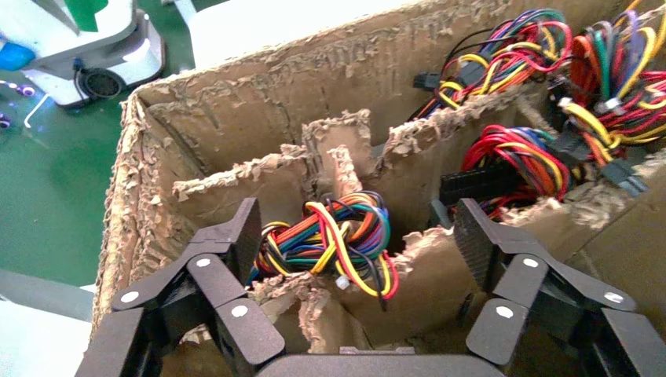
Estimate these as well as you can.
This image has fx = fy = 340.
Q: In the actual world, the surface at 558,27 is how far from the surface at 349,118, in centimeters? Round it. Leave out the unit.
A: 14
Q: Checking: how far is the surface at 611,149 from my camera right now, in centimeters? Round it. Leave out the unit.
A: 17
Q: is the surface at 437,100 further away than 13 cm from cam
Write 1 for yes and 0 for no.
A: 1
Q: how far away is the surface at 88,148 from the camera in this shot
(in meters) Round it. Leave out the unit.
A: 1.53
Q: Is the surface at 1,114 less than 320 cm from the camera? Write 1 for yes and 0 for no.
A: 1
